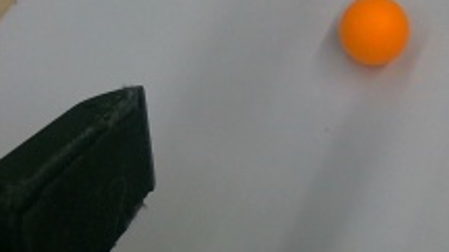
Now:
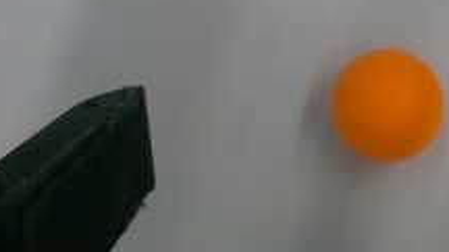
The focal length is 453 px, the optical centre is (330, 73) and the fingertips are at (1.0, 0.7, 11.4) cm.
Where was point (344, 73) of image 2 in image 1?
[345, 12]
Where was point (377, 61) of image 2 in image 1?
[366, 3]
